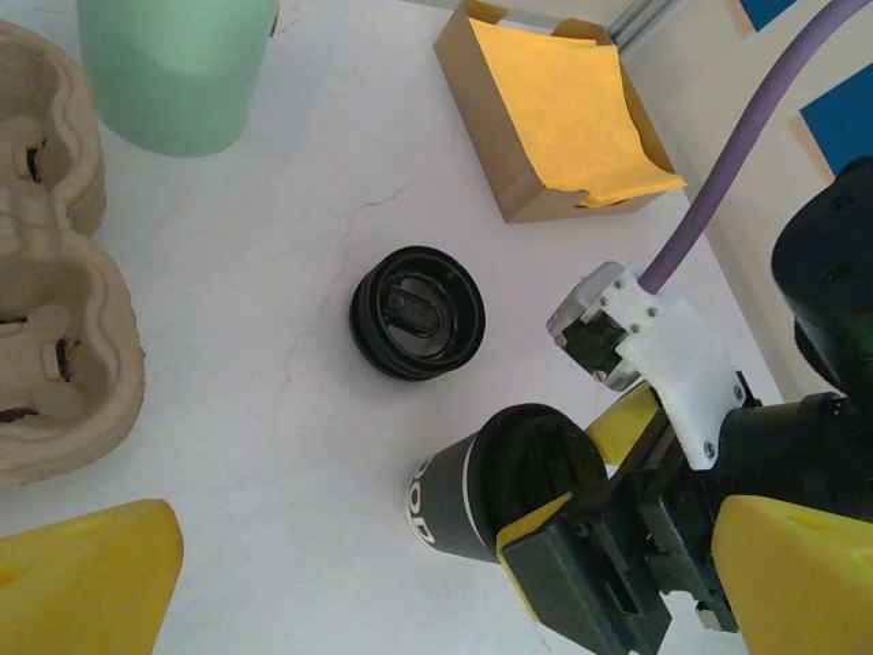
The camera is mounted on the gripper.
Suppose the dark cup at x=457, y=497 got nudged directly away from the brown pulp carrier at x=48, y=341. Would it move to the left or right in the image?
=> Right
To put the dark cup at x=457, y=497 on the opposite side of the brown pulp carrier at x=48, y=341 in the camera's view, should it be moved left or right?
=> Left
